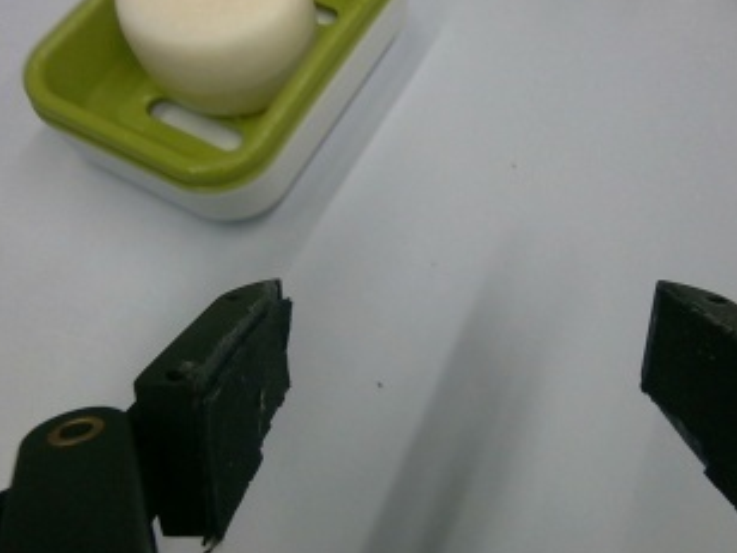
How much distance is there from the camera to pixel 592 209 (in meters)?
0.191

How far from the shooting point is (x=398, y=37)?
22.9 centimetres

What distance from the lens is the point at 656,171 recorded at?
19.6 cm

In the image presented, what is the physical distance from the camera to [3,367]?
0.185m

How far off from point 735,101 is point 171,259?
23.8 centimetres

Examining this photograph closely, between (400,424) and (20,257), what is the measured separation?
0.150 m

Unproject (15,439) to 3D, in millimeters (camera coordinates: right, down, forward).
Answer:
(-112, 52, 176)

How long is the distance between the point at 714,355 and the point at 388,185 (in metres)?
0.140

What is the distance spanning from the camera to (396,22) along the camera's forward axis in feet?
0.675

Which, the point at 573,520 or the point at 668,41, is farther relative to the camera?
the point at 668,41

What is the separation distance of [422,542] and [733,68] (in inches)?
9.14

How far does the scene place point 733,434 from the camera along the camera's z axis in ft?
0.233

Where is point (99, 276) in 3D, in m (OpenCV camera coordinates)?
(-0.095, 0.000, 0.194)

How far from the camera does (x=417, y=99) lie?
0.215 m

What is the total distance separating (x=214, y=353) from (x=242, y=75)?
130mm

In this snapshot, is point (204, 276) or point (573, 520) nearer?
point (573, 520)

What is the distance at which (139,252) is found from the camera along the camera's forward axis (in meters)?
0.196

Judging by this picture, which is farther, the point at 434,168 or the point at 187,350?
the point at 434,168

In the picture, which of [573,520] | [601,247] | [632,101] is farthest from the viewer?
[632,101]

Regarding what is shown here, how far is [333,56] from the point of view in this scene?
0.587 feet

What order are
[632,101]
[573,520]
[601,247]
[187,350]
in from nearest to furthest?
[187,350] → [573,520] → [601,247] → [632,101]

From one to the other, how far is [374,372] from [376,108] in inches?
4.26

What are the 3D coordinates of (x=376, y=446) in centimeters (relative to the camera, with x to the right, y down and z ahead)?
(0.3, 5.4, 16.5)
